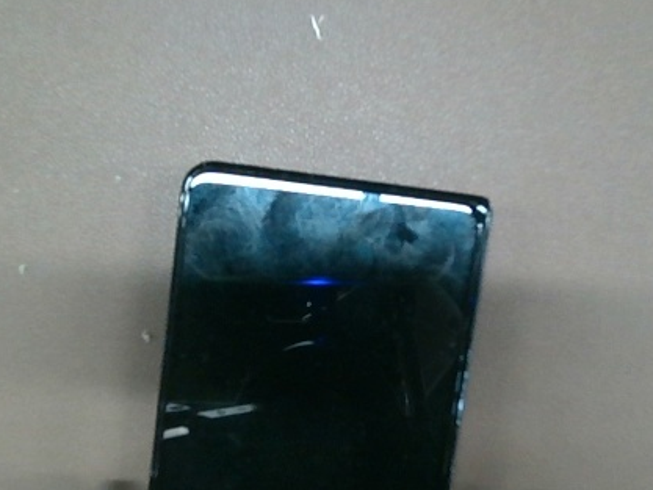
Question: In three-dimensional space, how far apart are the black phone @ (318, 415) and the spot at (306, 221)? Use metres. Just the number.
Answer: 0.045

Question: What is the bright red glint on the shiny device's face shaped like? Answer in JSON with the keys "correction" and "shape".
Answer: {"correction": "the bright glint is blue, not red", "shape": "a short, thin horizontal streak"}

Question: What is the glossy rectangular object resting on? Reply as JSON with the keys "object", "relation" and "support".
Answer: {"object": "glossy dark rectangular device", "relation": "on", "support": "plain greyish-brown surface"}

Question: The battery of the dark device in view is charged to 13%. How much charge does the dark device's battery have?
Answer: Its battery is charged to 13%.

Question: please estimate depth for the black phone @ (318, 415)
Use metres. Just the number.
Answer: 0.140

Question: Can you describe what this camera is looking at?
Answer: A dark, glossy device that looks like a phone lies slightly tilted on a plain greyish-brown surface. Its shiny face is smudged near the top and catches several reflections, including a small blue glint. A few tiny pale specks are scattered on the surface around it.

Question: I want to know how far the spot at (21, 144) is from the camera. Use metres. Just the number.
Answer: 0.147

